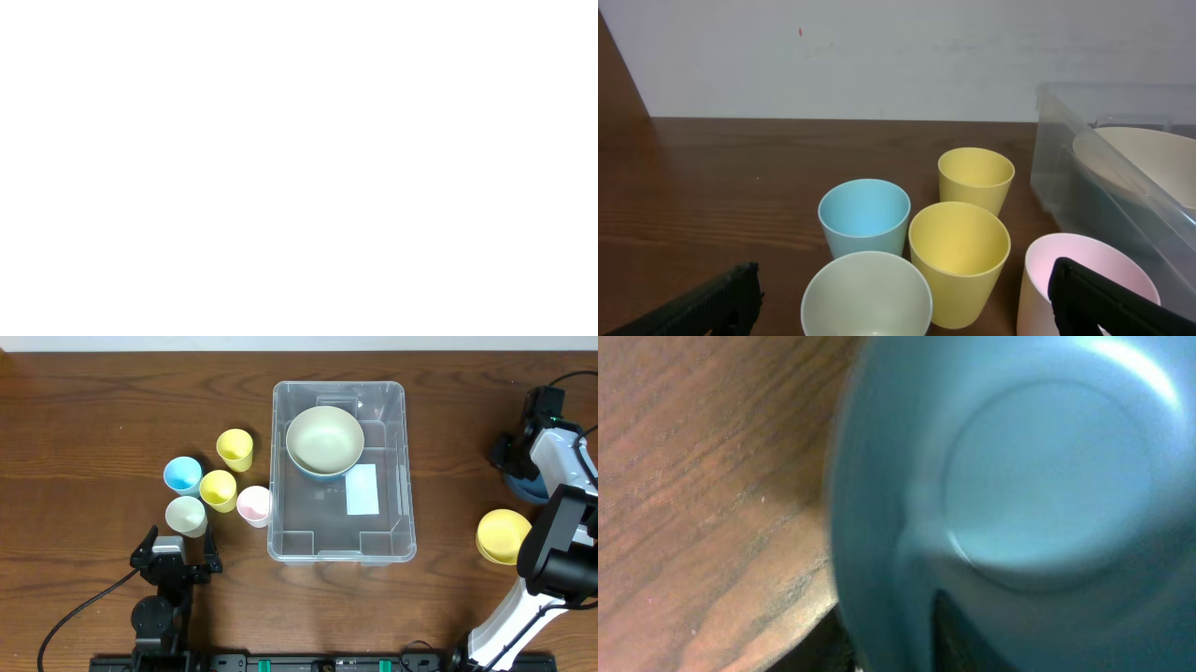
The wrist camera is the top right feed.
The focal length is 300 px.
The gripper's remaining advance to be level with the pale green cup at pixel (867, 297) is 8.4 cm.
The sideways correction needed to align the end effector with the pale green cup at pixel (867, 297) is 2.2 cm left.
